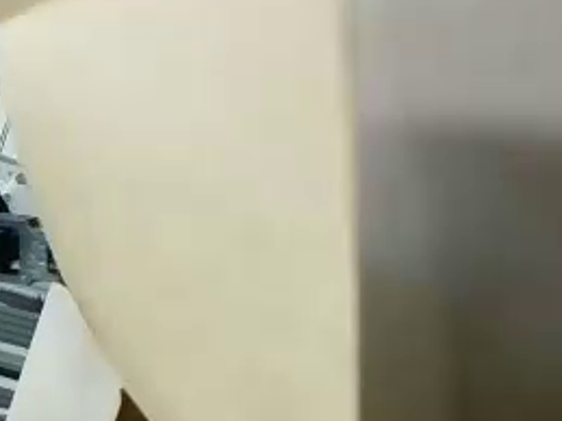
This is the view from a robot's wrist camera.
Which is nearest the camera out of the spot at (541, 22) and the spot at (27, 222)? The spot at (541, 22) is closer.
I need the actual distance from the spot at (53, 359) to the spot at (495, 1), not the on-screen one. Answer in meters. It comes to 0.586 m.
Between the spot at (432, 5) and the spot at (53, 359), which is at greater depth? The spot at (53, 359), by depth.
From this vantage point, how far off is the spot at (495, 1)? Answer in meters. About 0.362 m.
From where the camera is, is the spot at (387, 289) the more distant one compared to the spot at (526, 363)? Yep
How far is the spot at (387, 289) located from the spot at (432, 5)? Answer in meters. Approximately 0.153 m.
